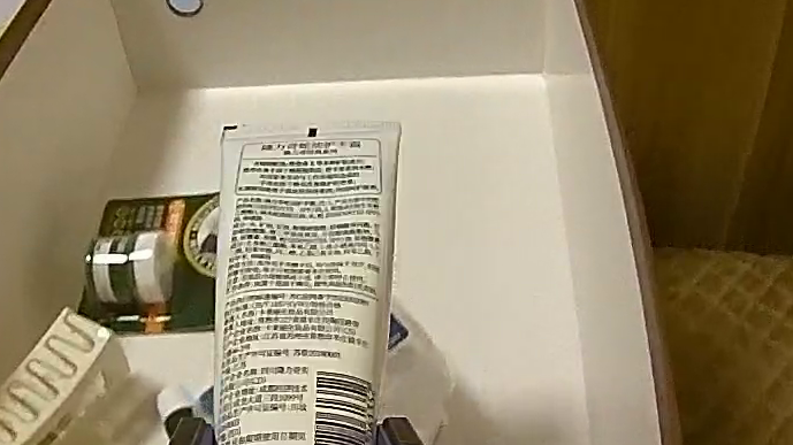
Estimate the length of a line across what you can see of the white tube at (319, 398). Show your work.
Real size: about 2.7 cm
Endpoints: (214, 394), (379, 401)
Apparent size = sqrt((379 - 214)^2 + (401 - 394)^2) = 165 px
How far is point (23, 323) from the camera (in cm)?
35.9
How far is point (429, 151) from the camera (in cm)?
43.4
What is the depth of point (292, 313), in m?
0.151
